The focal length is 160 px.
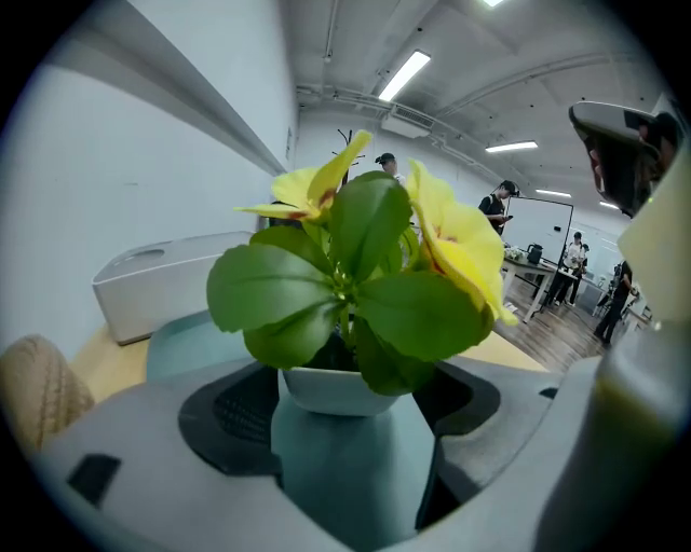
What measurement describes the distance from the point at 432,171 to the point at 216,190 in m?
4.787

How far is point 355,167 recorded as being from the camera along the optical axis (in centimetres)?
339.5

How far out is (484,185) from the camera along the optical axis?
4067 millimetres

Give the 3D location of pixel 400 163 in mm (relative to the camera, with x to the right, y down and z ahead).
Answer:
(1313, -2761, 3490)

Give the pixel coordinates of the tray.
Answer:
(336,474)

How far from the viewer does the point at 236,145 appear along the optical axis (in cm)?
101.6

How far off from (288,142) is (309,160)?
82.1cm

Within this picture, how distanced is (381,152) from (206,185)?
12.625ft

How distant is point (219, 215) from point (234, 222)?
0.270 m

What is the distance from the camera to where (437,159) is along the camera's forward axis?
3538mm

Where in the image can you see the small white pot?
(324, 391)

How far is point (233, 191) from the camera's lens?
116.2 cm

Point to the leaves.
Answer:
[368, 286]

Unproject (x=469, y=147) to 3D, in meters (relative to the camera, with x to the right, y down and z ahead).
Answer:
(3.494, -3.658, 3.306)

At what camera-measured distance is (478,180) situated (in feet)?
13.010

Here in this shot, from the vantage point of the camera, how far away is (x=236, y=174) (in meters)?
1.155

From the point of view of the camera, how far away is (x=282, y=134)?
6.087 feet
